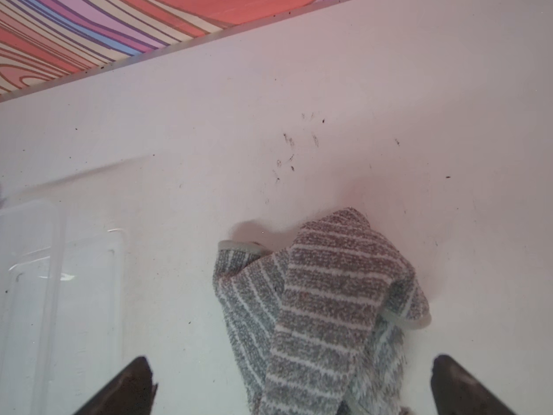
Operator: I need to line up with the grey striped terry cloth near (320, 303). How far sideways?
Robot: 0.016 m to the right.
Operator: What distance along the pointing axis separates the jaws from the grey striped terry cloth?
Robot: About 0.068 m.
